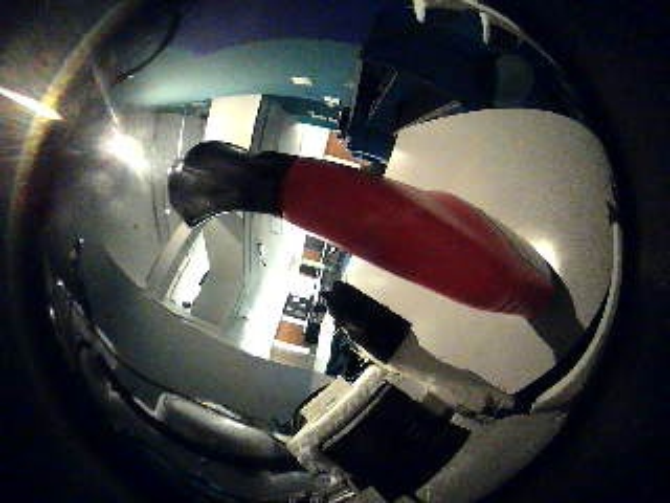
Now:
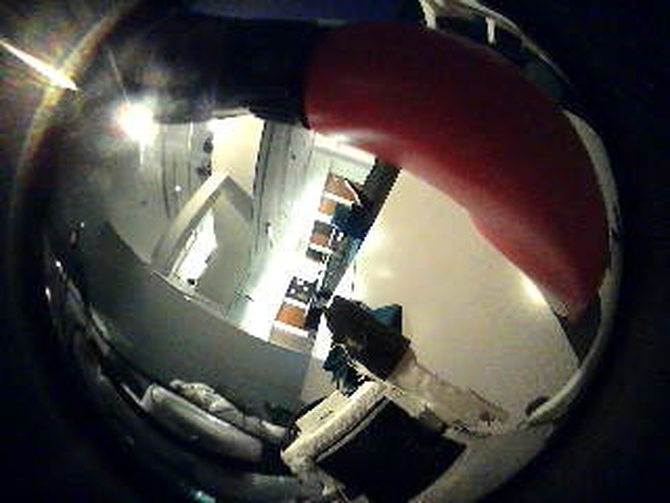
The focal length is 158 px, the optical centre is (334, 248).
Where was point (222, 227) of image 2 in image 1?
[214, 248]
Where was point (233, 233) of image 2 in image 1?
[225, 253]
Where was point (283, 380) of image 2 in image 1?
[286, 397]
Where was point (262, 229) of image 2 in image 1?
[254, 248]
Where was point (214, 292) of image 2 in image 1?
[210, 314]
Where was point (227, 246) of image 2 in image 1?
[220, 267]
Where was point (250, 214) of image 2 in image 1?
[240, 234]
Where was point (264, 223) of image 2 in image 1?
[255, 241]
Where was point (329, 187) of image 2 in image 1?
hidden
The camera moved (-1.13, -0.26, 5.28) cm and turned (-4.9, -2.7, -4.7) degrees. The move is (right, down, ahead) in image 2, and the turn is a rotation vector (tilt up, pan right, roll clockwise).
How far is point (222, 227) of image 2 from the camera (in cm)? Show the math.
Match in image 1: (214, 248)
Lens distortion: too large to triangulate
Depth ≈ 410.9 cm
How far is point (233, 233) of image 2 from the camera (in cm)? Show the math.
Match in image 1: (225, 253)
Lens distortion: too large to triangulate
Depth ≈ 418.2 cm
